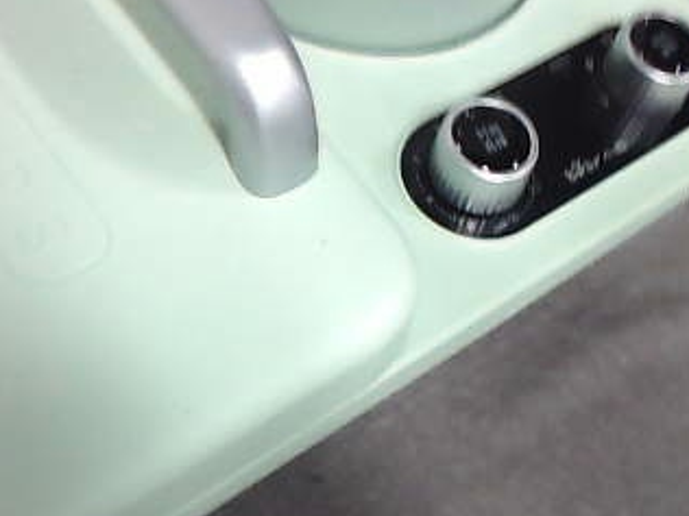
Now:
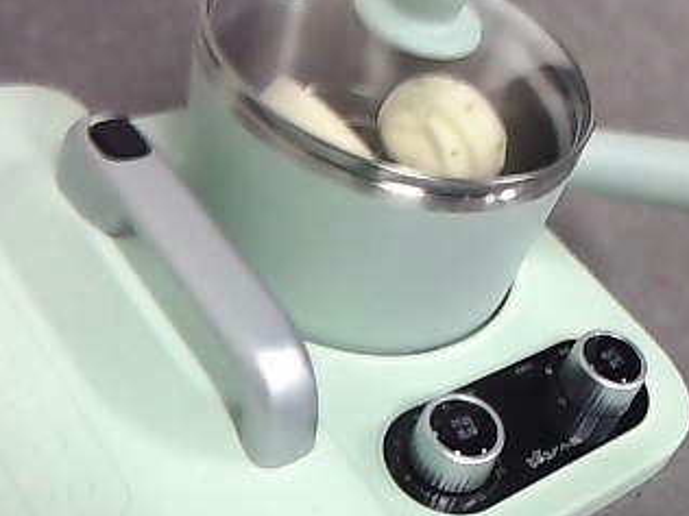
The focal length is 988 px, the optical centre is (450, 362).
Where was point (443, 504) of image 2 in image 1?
[471, 227]
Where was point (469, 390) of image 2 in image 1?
[498, 94]
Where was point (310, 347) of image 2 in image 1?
[305, 49]
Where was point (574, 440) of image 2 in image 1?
[619, 147]
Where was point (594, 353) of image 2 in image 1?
[643, 41]
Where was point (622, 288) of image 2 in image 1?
out of view
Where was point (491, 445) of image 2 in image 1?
[524, 157]
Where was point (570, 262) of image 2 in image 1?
out of view
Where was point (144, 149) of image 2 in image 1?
out of view
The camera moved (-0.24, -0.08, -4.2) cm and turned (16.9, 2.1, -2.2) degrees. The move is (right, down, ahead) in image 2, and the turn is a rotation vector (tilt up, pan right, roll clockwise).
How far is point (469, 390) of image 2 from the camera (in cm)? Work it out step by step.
Match in image 1: (498, 94)
Lens distortion: small
Corrected for the turn = (498, 94) rotated by (-16.9, -2.1, 2.2) degrees = (465, 393)
Disparity in x = 465 − 469 = -4 px, too small to triangulate
Depth ≈ 40.2 cm
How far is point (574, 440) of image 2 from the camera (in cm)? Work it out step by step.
Match in image 1: (619, 147)
Lens distortion: small
Corrected for the turn = (619, 147) rotated by (-16.9, -2.1, 2.2) degrees = (581, 448)
Disparity in y = 448 − 440 = 8 px, too small to triangulate
Depth ≈ 40.4 cm
